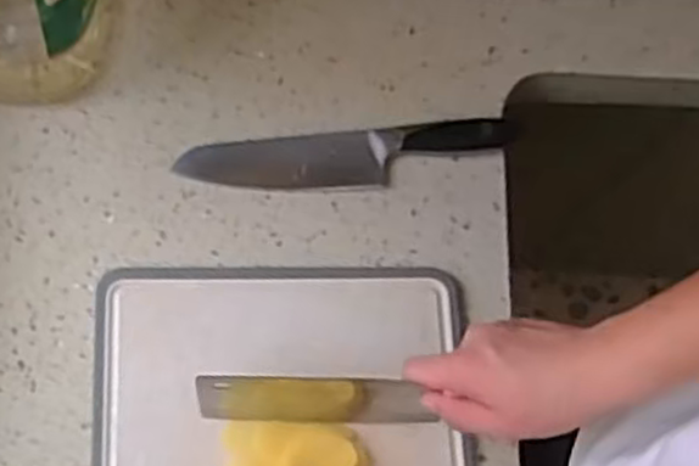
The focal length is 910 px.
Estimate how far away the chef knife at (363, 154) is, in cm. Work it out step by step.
Edges: (172, 171), (511, 138)
Physical size parallel to the image plane ≈ 28.6 cm
Apparent size = sqrt((511 - 172)^2 + (171 - 138)^2) = 341 px
Distance from the camera = focal length * physical size / apparent size = 910 * 28.6 / 341 = 76.3 cm
